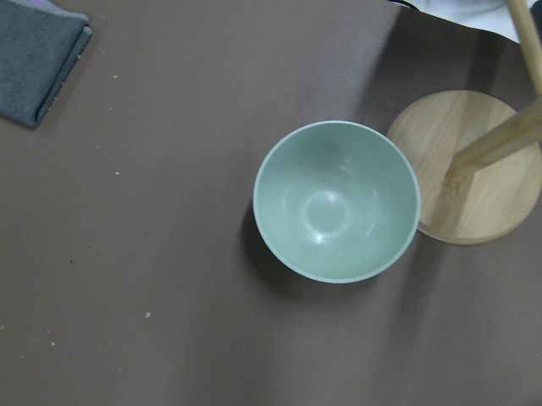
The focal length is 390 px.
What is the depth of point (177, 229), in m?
0.371
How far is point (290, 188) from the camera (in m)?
0.357
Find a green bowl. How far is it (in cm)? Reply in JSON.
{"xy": [337, 190], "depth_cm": 36.6}
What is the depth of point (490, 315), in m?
0.354
